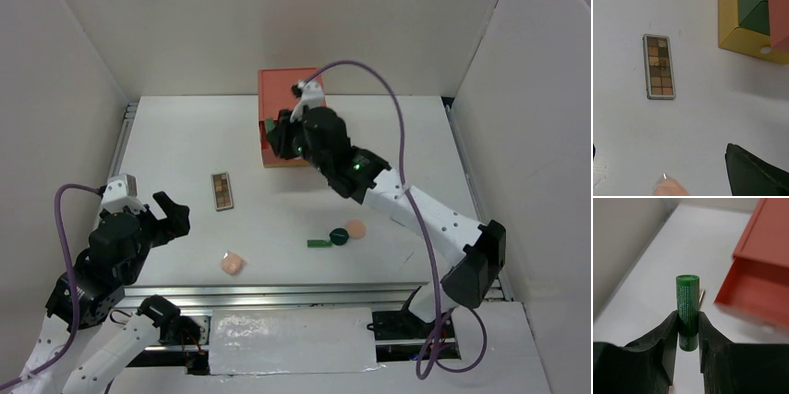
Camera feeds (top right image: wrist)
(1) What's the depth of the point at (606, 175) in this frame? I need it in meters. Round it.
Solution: Roughly 0.36 meters from the viewpoint.
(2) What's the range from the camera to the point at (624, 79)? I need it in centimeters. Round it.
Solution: 43 centimeters from the camera.
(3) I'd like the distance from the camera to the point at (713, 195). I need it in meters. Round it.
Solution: Its depth is about 0.42 meters.
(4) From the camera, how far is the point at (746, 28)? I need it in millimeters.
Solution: About 488 millimeters.
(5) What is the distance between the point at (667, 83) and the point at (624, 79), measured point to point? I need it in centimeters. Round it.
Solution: approx 8 centimeters
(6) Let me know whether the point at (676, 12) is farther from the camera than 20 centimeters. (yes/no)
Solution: Yes.
